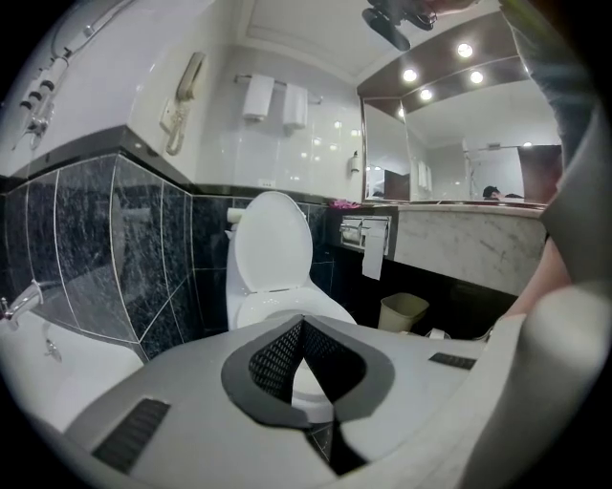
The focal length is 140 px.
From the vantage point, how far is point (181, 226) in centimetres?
52.3

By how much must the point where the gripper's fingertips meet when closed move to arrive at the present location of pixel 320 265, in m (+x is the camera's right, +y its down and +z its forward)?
(0.107, 0.115, 0.933)

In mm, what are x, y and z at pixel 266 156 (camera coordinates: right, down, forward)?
(-229, -516, 764)

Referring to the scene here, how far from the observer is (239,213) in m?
0.68

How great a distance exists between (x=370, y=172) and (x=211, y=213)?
3.926ft

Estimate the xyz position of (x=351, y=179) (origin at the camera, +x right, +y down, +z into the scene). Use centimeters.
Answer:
(36.1, -50.2, 104.5)

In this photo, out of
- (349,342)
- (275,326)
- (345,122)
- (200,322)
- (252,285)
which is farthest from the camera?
(345,122)

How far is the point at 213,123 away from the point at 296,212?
725mm

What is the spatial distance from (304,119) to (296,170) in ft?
1.05

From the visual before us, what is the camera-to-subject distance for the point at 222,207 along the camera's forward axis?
2.348 ft

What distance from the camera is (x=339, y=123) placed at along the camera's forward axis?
0.93 meters

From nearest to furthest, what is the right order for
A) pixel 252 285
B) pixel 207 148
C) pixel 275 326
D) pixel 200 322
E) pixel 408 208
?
pixel 275 326 → pixel 408 208 → pixel 252 285 → pixel 207 148 → pixel 200 322

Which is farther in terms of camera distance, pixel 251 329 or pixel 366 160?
pixel 366 160

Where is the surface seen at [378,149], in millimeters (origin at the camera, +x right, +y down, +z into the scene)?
(622, -800, 1026)

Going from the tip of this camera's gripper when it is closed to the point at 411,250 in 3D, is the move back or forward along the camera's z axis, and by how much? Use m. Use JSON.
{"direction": "forward", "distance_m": 0.362}

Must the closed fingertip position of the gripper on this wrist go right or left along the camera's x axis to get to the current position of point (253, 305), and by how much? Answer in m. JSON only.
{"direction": "left", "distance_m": 0.193}

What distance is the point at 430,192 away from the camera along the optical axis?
34.92 inches

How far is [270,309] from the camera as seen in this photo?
50.2 centimetres

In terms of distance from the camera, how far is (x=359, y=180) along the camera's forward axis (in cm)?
107.7

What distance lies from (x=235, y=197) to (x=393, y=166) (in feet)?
3.96

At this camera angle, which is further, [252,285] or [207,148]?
[207,148]

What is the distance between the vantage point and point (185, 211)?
557 millimetres

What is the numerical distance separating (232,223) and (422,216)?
82.0 centimetres

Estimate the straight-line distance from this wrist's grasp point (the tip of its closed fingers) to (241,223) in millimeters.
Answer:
549

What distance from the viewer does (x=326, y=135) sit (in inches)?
35.38

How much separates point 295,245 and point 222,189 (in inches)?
19.96
